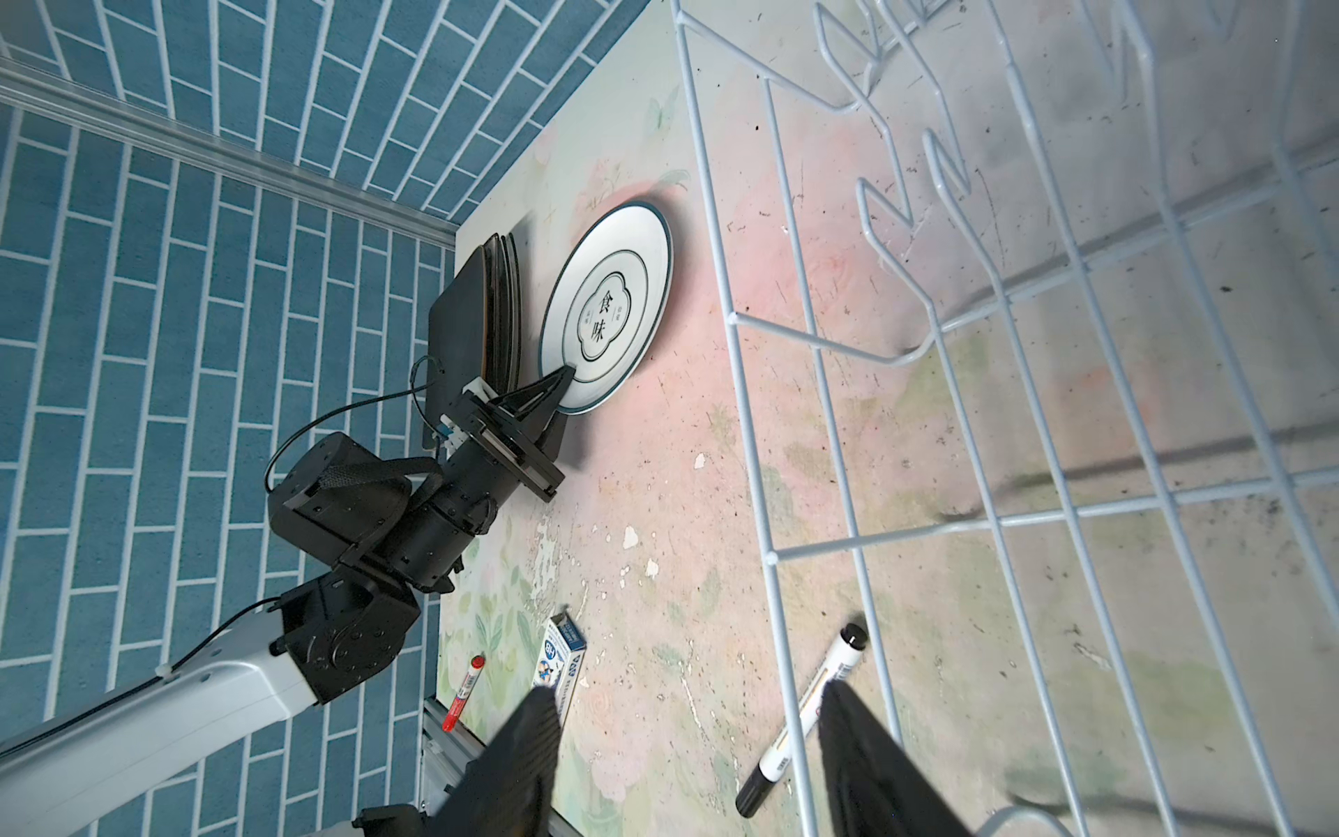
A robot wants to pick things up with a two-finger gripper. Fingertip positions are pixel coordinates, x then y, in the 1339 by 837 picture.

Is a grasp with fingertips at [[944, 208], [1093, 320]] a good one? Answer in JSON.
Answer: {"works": true}

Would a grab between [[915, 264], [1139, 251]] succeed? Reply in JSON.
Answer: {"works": false, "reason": "blocked"}

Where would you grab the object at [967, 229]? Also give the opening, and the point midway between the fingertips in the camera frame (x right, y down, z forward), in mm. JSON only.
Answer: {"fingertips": [[970, 173], [1109, 329]], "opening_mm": 89, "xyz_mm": [147, -76, 197]}

